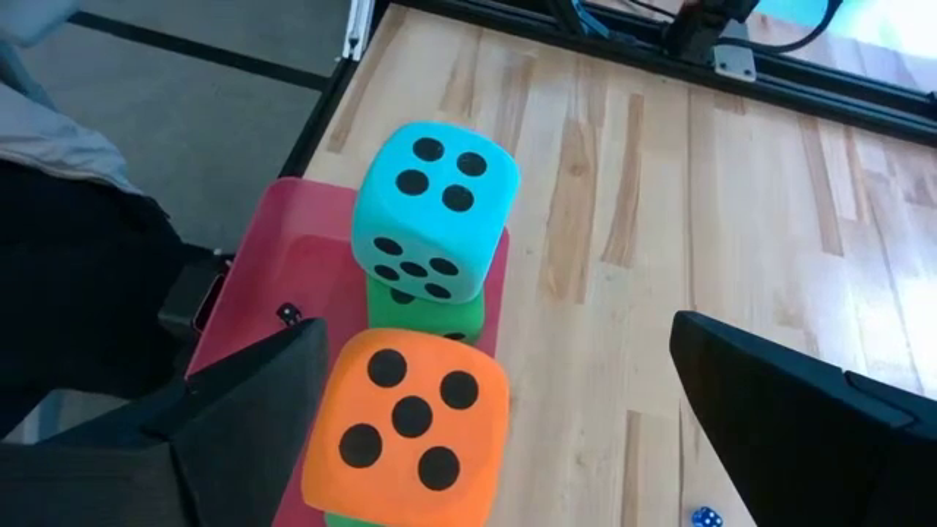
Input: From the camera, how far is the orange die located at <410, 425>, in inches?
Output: ~7.7 inches
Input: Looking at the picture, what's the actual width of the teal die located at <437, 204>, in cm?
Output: ~7.7 centimetres
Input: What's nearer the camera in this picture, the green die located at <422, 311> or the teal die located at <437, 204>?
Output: the teal die
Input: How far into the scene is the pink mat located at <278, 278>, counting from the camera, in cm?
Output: ~38.1 centimetres
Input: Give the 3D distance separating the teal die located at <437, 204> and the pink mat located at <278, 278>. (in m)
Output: ~0.193 metres
